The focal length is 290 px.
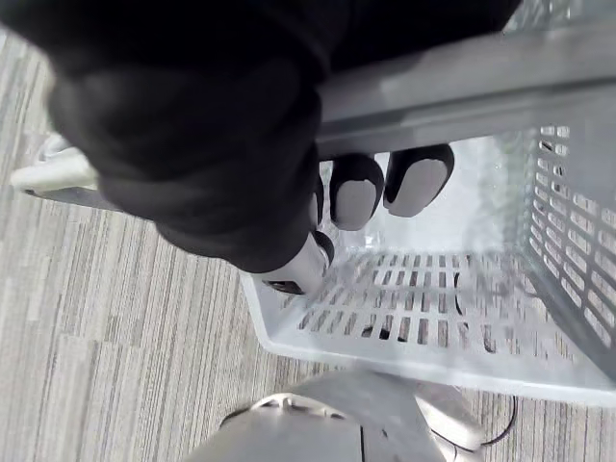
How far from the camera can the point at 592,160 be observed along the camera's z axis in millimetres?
187

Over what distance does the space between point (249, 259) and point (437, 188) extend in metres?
0.07

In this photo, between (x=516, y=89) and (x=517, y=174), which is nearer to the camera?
(x=516, y=89)

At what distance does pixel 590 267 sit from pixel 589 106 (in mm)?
201

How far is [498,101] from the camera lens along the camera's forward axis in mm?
67

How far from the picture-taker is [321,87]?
0.07m

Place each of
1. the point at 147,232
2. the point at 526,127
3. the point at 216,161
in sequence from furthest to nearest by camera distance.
the point at 147,232, the point at 526,127, the point at 216,161

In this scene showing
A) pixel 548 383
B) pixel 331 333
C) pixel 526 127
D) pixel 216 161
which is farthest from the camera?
pixel 331 333

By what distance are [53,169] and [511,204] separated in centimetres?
40.2

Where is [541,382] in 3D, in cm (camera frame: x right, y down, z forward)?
(16.0, 9.3, 19.3)

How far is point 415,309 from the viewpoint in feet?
0.89

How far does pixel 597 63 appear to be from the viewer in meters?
0.05

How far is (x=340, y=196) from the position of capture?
0.09m

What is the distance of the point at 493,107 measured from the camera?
6.8 cm

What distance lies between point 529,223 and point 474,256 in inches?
2.51

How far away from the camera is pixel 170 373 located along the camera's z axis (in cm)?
64.9

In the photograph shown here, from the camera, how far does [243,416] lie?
0.16 m

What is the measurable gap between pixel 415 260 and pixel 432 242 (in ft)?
0.12

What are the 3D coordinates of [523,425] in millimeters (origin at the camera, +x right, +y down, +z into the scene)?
(335, 276, 435)

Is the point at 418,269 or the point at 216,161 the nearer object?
the point at 216,161

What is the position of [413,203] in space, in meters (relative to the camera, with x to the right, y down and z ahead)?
(0.040, -0.014, 0.104)

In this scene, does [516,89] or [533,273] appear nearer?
[516,89]
